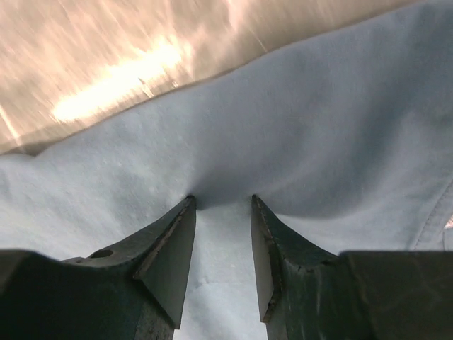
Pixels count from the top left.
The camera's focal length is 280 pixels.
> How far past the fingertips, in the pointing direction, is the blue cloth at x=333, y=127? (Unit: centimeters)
Approximately 1.3 centimeters.
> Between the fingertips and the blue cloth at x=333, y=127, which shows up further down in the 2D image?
The fingertips are further down in the 2D image.
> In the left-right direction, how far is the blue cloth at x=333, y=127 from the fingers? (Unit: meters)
It's 0.051 meters to the right.
